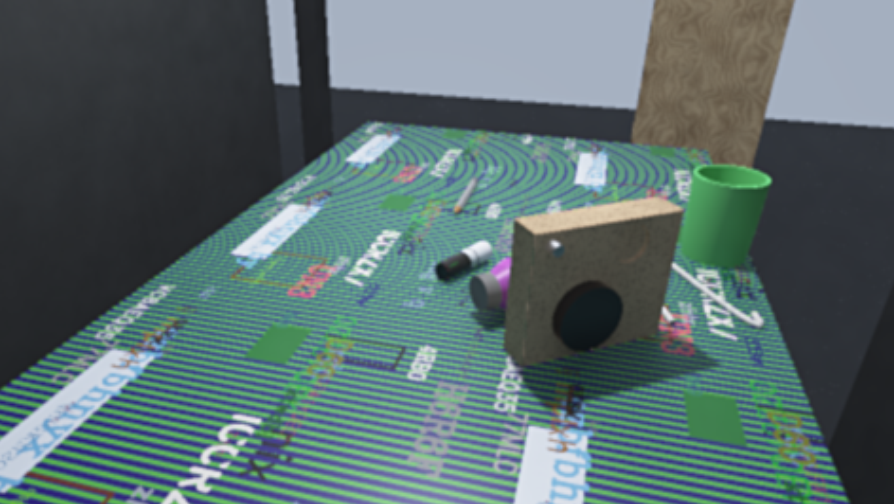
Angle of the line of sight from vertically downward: 65 deg
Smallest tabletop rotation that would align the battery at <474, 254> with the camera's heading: 40 deg
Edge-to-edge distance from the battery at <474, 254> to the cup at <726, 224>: 194 millimeters
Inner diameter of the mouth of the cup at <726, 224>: 61 millimeters
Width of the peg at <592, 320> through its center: 53 millimeters
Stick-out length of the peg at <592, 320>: 12 millimeters
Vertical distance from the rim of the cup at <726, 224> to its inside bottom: 77 millimeters
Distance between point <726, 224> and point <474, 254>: 236 millimeters
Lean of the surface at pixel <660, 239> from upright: 0 deg
